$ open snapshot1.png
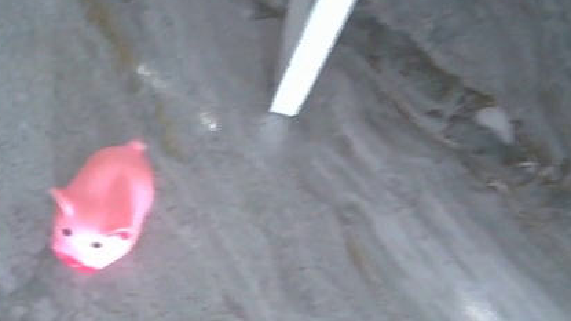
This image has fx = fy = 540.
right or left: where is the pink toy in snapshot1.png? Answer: left
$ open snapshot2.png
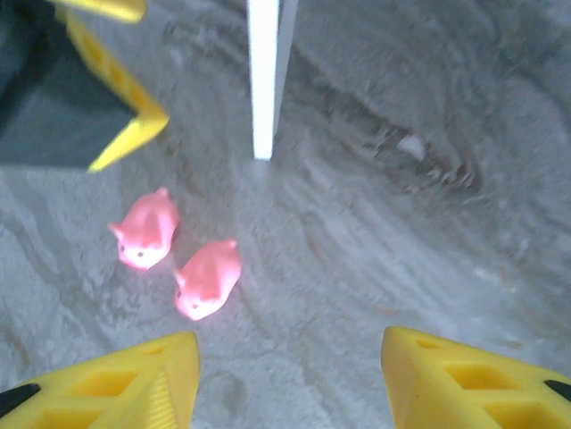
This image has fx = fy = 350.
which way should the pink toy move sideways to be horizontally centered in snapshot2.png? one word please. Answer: right
